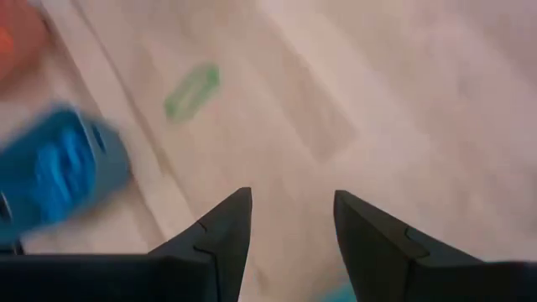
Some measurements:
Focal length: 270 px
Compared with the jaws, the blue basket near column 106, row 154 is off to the left.
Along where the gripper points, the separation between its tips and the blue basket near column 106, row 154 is 168 mm.
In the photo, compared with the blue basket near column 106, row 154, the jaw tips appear lower.
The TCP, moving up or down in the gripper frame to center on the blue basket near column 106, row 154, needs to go 46 mm down.
